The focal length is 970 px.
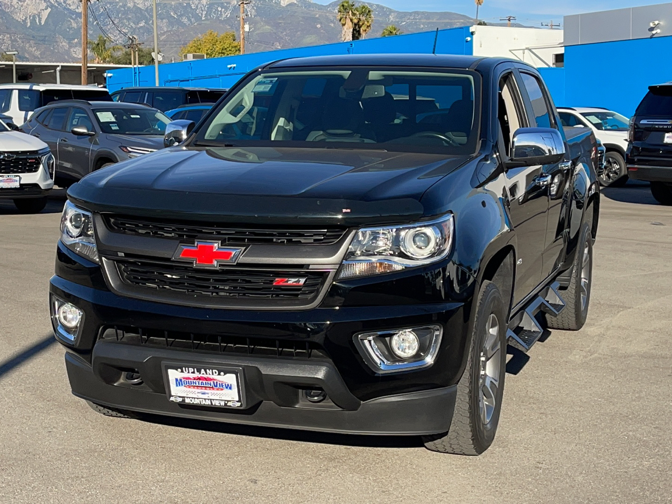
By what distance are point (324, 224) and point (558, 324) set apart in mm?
3797

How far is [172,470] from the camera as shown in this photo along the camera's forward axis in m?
4.23

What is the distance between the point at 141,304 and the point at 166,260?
204 millimetres

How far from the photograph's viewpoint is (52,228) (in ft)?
40.8

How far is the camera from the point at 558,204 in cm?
612

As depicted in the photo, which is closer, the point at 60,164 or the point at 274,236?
the point at 274,236

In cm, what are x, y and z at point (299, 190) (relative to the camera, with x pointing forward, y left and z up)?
(398, 15, 25)

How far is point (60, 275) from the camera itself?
429 centimetres

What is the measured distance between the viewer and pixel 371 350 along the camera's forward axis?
3774mm

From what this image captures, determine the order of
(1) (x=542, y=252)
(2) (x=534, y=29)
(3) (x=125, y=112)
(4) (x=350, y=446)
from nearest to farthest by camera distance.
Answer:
(4) (x=350, y=446) < (1) (x=542, y=252) < (3) (x=125, y=112) < (2) (x=534, y=29)

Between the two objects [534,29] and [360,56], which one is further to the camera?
[534,29]

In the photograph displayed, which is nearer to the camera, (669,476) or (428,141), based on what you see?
(669,476)

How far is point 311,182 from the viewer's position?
13.5 feet

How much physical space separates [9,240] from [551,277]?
23.3 ft

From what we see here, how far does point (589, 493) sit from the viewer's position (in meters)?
4.08

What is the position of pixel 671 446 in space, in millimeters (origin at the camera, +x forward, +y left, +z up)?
(4685, -1599, -927)

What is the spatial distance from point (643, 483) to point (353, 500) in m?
1.27

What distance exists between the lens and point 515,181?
5.10 metres

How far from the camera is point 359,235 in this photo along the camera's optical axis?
3817 mm

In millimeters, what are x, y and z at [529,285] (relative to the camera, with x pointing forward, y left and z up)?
(5533, -1096, -192)

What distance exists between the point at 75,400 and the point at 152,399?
1.30 meters

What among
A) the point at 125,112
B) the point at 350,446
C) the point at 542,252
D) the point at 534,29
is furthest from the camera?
the point at 534,29

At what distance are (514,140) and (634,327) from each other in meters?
2.88
